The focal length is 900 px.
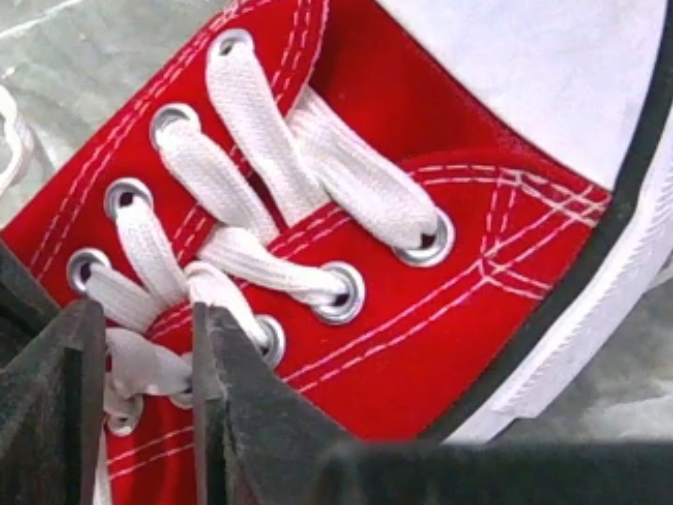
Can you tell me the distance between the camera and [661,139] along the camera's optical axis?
0.457 feet

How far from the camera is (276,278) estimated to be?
146mm

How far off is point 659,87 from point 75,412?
94mm

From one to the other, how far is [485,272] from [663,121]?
3.3 cm

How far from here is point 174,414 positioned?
0.506ft

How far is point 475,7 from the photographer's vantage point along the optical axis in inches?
5.53

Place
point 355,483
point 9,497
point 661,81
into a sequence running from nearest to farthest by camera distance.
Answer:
1. point 355,483
2. point 9,497
3. point 661,81

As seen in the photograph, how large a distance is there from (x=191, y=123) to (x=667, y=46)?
0.241 ft

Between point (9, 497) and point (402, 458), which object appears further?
point (9, 497)

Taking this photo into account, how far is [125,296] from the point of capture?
157mm

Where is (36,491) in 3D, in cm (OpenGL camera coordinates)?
(-2.9, -2.3, -8.5)

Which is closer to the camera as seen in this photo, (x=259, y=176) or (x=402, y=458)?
(x=402, y=458)

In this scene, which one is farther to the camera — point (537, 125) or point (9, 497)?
point (537, 125)

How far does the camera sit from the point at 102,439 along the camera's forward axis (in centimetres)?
15.2

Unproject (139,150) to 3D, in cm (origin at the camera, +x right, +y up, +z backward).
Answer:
(-3.5, 1.8, -15.5)

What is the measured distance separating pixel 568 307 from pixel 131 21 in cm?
12.5

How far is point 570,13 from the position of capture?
13.7 cm

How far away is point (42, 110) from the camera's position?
21.7 cm

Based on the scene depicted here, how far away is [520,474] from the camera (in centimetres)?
3.5

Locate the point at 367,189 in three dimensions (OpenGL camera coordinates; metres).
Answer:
(0.004, 0.010, -0.143)

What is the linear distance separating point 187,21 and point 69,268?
0.249 ft

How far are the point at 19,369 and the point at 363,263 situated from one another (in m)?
0.06

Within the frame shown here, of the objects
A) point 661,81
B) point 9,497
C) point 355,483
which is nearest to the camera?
point 355,483
